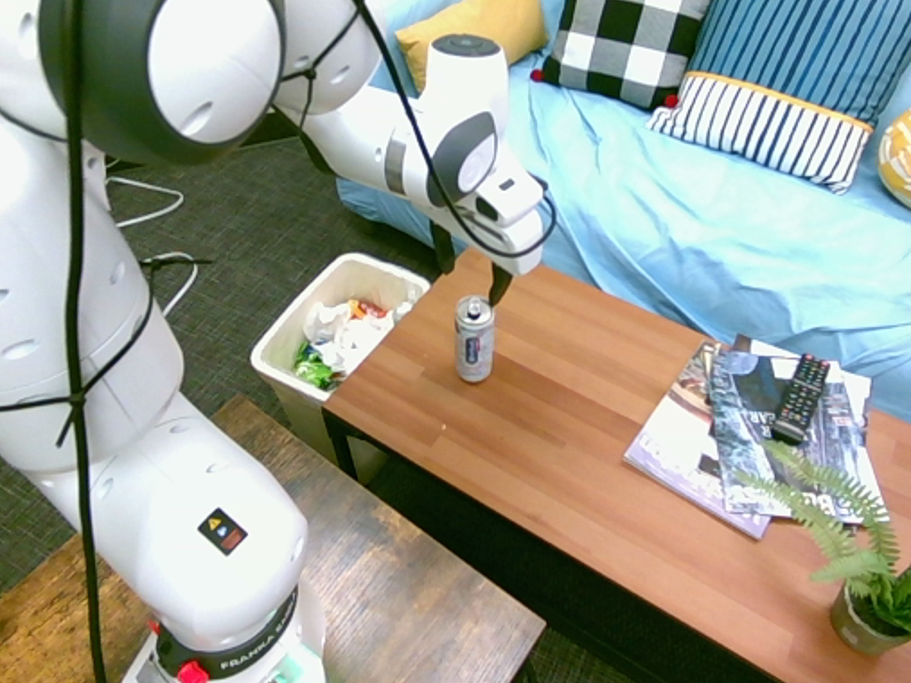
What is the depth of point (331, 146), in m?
0.69
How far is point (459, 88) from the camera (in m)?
0.68
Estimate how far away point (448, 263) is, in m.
0.96
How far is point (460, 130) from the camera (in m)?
0.67
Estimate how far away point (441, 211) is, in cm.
88.1
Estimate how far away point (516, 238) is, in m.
0.78
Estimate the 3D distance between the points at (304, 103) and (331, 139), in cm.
21.0
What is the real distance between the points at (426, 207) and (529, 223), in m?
0.17
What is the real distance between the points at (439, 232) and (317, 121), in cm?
30.4
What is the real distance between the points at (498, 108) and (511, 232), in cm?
13.5
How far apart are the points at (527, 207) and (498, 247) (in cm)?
6.9
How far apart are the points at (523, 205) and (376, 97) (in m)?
0.20
